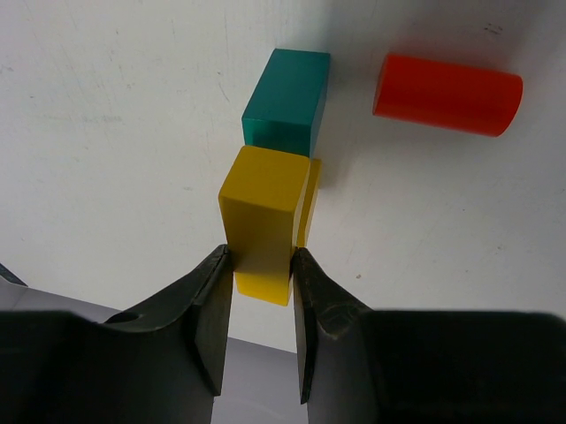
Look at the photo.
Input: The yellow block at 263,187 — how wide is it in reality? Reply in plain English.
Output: Roughly 0.026 metres.
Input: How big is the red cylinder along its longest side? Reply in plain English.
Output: Maybe 0.052 metres.
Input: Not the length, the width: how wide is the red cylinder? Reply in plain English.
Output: The red cylinder: about 0.023 metres.
